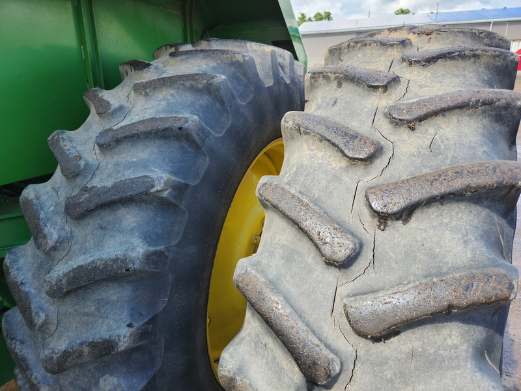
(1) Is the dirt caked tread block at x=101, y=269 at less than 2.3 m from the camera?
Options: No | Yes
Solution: Yes
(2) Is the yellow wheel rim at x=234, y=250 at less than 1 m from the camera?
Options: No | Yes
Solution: No
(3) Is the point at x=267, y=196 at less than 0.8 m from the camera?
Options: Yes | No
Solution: No
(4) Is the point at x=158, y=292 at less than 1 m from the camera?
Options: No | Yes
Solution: No
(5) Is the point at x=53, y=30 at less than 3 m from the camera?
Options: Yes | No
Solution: Yes
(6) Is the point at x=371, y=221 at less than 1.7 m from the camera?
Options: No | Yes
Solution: Yes
